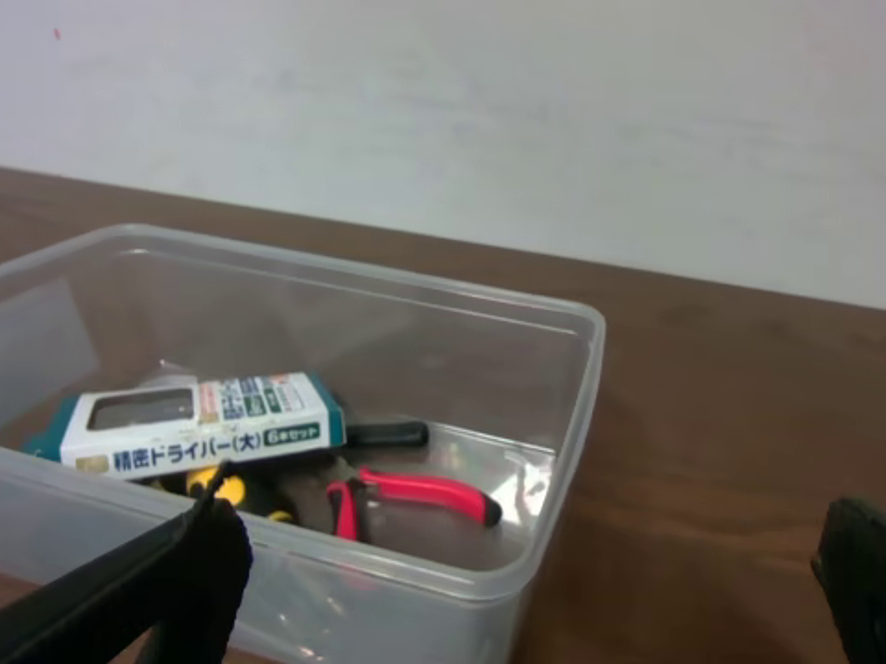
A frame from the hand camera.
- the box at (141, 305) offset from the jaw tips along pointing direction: 28.4 centimeters
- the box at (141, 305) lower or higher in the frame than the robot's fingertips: Higher
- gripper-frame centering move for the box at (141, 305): Left: 25.3 centimeters, down: 7.5 centimeters
